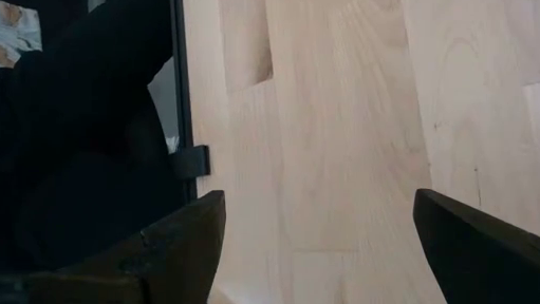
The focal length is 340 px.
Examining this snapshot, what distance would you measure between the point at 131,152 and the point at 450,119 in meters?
0.293

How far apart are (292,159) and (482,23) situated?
0.133 meters

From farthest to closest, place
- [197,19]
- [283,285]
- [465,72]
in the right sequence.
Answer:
[197,19], [283,285], [465,72]

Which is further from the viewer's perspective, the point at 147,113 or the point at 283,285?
the point at 147,113

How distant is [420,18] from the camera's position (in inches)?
7.09

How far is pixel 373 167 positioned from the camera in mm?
195

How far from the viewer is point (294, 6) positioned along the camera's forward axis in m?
0.232

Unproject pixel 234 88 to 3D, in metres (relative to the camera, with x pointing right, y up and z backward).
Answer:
(-0.028, 0.050, -0.267)

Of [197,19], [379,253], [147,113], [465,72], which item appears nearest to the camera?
[465,72]

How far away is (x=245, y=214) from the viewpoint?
256 mm

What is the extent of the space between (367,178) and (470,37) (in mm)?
92

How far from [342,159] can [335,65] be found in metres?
0.059

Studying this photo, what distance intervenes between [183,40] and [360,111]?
0.608 ft

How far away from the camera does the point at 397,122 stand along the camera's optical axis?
7.36 inches

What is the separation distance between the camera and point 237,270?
0.261 metres

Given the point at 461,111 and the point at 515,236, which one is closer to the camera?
the point at 515,236

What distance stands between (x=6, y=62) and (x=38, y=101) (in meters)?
1.673

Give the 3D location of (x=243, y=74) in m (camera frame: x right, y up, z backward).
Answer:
(-0.020, 0.059, -0.261)

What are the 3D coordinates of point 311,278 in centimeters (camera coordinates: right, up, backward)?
(2.7, -8.1, -22.0)

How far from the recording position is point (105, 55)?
13.92 inches

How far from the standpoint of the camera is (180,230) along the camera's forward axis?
77mm

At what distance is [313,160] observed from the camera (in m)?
0.221
